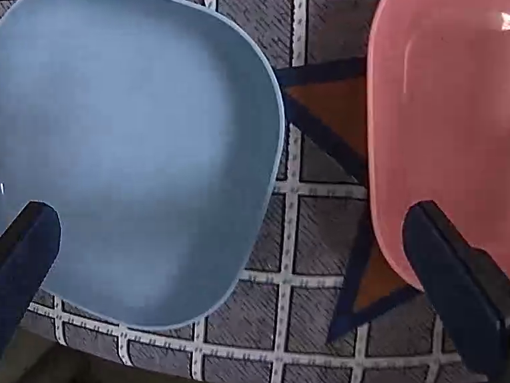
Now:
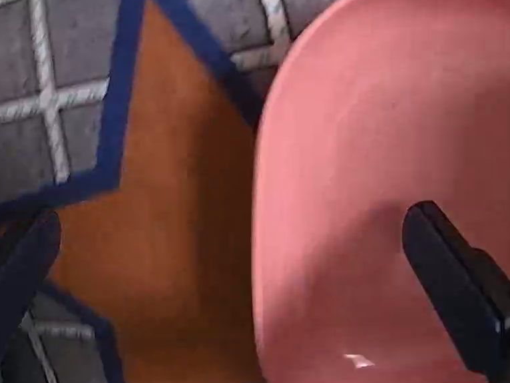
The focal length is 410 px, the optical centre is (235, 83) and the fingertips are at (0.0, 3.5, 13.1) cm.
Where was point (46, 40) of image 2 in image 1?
out of view
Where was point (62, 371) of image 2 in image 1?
[311, 241]
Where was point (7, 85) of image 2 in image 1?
out of view
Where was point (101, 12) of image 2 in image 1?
out of view
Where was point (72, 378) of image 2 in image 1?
[319, 248]
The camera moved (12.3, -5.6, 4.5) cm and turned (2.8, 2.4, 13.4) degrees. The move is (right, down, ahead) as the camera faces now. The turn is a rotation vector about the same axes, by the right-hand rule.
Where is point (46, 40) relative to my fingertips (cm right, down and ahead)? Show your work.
Same point in image 1: out of view, so can't triangulate
Depth by eye ≈ 14.2 cm
Right of the camera ≈ -7.1 cm
Down from the camera ≈ -1.6 cm
Offset = (right, down, depth) − fingertips = (-7.1, -1.6, 14.2) − (0.0, 3.5, 13.1) = (-7.1, -5.1, 1.1) cm
Would closing now pinch that exact spot? no
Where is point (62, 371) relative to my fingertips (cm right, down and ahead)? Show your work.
Same point in image 1: (311, 241)
Lens distortion: too large to triangulate
Depth by eye ≈ 13.9 cm
Right of the camera ≈ -7.8 cm
Down from the camera ≈ 13.0 cm
Offset = (right, down, depth) − fingertips = (-7.8, 13.0, 13.9) − (0.0, 3.5, 13.1) = (-7.8, 9.5, 0.8) cm
Would closing now pinch that exact spot? no
